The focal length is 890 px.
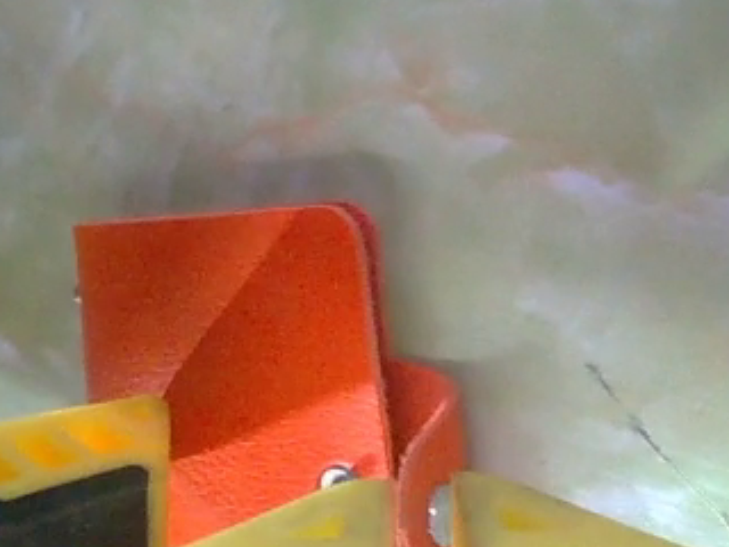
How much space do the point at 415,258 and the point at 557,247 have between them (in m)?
0.03

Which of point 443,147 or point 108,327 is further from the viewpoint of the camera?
point 108,327

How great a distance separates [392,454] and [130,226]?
7.0 cm

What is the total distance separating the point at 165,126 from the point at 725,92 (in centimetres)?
11.4

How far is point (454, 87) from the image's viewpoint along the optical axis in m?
0.16

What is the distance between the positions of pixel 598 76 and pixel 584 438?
62 mm

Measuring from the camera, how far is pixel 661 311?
14.5cm

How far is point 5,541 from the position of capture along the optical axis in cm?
12.4

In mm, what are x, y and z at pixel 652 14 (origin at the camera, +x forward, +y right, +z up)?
(139, 47, 42)

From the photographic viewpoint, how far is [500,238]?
0.514 feet

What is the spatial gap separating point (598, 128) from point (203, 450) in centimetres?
9.7

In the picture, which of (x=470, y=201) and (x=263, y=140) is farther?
(x=263, y=140)

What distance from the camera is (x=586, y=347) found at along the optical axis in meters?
0.15

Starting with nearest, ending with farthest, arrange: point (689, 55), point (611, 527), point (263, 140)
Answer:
point (611, 527) < point (689, 55) < point (263, 140)

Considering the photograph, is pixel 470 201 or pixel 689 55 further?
pixel 470 201

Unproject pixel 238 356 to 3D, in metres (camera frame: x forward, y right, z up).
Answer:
(0.173, -0.024, -0.015)

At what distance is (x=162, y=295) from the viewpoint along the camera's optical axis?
0.18 metres

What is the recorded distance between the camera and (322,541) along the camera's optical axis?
79mm

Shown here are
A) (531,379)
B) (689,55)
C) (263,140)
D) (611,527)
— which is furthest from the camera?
(263,140)

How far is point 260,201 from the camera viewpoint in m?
0.18

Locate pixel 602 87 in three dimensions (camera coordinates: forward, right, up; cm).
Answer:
(14.4, 4.0, 3.1)

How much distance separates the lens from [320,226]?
16.2cm

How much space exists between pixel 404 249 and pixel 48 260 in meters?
0.09
